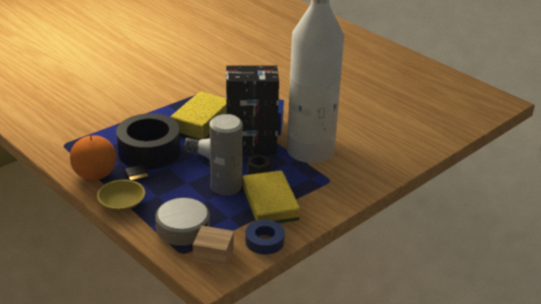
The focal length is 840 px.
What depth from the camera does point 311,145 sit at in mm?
1479

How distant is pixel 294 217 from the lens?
4.461ft

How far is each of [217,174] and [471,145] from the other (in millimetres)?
503

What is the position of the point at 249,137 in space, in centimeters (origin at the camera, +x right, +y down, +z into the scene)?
(-3.7, -2.6, 149.3)

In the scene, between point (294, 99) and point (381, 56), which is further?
point (381, 56)

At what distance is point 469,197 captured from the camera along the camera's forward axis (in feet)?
8.425

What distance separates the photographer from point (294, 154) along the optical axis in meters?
1.506

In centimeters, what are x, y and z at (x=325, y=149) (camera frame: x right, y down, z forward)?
(9.8, -0.4, 149.2)

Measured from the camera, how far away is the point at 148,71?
1764mm

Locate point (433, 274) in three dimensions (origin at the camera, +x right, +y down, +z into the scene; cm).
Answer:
(44.4, 33.2, 227.7)

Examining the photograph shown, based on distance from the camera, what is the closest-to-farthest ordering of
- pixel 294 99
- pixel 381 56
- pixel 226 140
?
pixel 226 140 → pixel 294 99 → pixel 381 56

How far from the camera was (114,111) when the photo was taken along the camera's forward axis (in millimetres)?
1627

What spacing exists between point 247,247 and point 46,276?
109.3 cm

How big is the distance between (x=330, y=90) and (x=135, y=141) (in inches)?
13.81

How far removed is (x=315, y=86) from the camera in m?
1.412

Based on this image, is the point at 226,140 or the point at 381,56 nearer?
the point at 226,140

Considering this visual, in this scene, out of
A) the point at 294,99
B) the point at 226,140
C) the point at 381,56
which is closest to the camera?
the point at 226,140

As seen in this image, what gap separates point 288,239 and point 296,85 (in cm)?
27.3

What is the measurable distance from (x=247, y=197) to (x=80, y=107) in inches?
17.37

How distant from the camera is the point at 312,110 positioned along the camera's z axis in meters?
1.439

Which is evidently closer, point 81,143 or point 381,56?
point 81,143

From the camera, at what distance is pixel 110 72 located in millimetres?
1757

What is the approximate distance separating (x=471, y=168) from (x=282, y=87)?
1.172 metres
